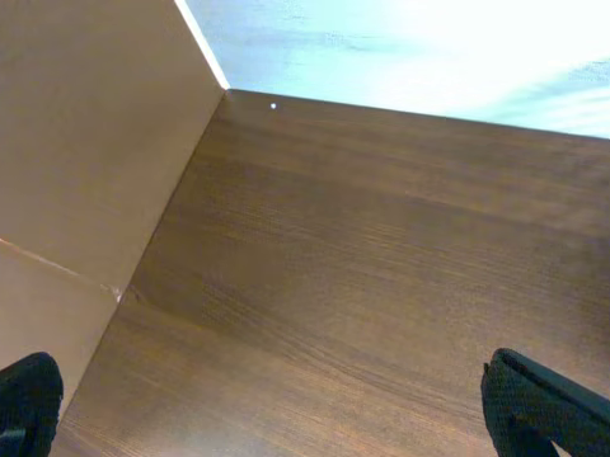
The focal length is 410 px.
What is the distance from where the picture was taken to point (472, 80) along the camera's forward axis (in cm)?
57.2

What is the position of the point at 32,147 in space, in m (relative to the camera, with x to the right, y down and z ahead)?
(-0.317, -0.094, 0.461)

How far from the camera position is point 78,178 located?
1.727 ft

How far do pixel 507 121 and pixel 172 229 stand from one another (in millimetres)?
547

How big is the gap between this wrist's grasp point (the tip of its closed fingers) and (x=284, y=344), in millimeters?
484

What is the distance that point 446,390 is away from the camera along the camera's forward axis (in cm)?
49.9

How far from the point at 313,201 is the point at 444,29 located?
0.946 ft

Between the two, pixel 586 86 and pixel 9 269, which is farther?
pixel 586 86

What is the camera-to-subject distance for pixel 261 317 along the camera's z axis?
0.585m

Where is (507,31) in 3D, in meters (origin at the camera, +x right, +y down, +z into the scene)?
(0.234, -0.229, 0.487)

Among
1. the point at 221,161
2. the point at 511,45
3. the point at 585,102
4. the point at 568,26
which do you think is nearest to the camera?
the point at 568,26

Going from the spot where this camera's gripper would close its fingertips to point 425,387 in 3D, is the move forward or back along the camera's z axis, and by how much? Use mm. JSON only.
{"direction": "forward", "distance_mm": 410}

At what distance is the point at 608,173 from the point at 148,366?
69.3cm

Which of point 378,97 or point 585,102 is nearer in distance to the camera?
point 585,102

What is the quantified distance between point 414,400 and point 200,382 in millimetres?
285

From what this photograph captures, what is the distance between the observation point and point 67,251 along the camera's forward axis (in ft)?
1.759

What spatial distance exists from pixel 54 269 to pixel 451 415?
20.80 inches

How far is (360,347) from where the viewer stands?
1.775 ft

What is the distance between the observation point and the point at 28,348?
512mm

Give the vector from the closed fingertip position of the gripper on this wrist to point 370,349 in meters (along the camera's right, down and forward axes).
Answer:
(0.089, 0.123, 0.442)

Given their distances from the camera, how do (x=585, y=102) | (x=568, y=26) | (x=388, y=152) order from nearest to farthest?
(x=568, y=26) < (x=585, y=102) < (x=388, y=152)

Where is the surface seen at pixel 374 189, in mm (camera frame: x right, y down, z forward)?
(104, -58, 631)

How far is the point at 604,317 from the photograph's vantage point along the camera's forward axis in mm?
498

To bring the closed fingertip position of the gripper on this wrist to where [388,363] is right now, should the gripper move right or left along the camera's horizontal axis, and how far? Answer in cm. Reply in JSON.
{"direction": "right", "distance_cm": 11.0}

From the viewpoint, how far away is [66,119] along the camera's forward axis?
0.493 metres

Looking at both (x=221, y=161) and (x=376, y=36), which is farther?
(x=221, y=161)

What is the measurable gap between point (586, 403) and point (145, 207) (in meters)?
0.664
